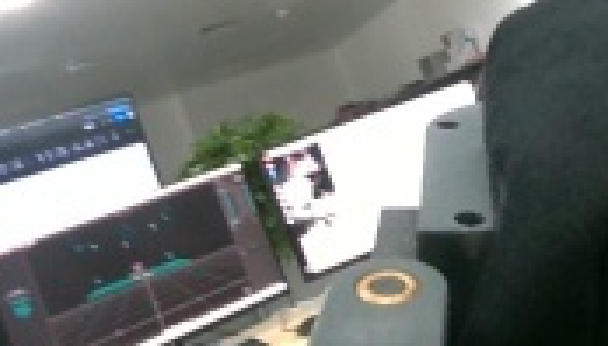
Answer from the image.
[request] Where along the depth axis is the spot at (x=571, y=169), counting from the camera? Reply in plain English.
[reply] From the lens, the spot at (x=571, y=169) is about 0.08 m away.
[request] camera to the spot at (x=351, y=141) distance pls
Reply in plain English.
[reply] From the viewpoint of this photo, the spot at (x=351, y=141) is 2.05 m away.
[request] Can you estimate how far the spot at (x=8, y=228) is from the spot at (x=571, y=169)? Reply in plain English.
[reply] Measured in 3D, the distance from the spot at (x=571, y=169) to the spot at (x=8, y=228) is 4.85 m.
